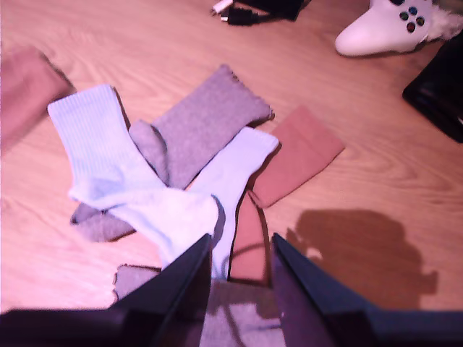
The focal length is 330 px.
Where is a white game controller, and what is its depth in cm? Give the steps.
Location: (396, 25)
Opposite edges: (346, 28), (429, 28)
Span in pixels = 429 - 346 = 83 px
Real span: about 9.4 cm
Distance = focal length * real span / span in pixels = 330 * 9.4 / 83 = 37.4 cm
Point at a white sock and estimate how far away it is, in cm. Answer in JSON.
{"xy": [222, 180], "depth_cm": 31.3}
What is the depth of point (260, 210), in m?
0.34
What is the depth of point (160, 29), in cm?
40.2
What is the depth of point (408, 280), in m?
0.33
